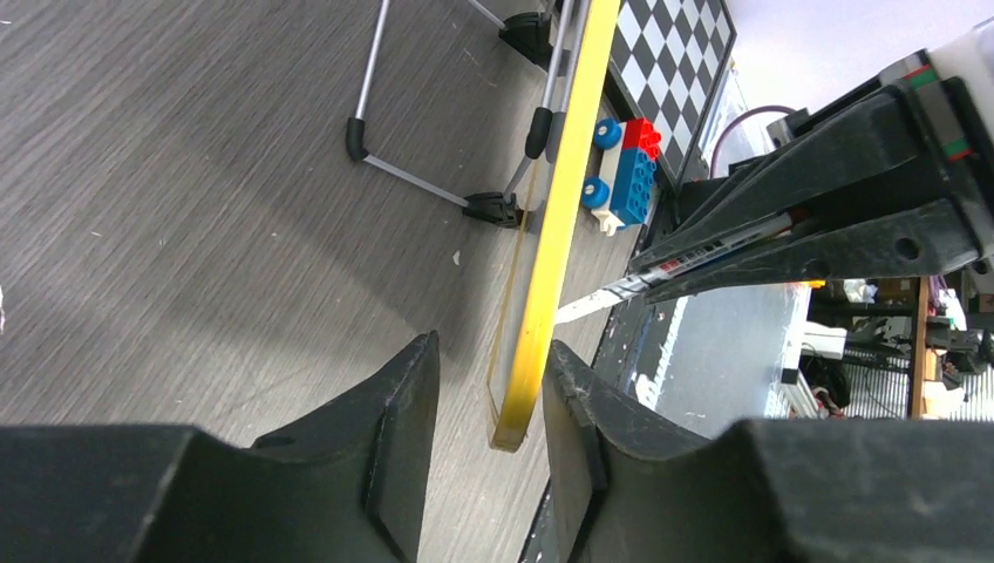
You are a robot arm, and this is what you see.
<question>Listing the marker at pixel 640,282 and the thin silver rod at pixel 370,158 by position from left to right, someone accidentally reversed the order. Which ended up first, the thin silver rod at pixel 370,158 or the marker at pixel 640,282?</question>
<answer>the marker</answer>
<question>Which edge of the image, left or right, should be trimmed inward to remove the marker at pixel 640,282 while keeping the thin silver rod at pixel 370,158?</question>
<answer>right</answer>
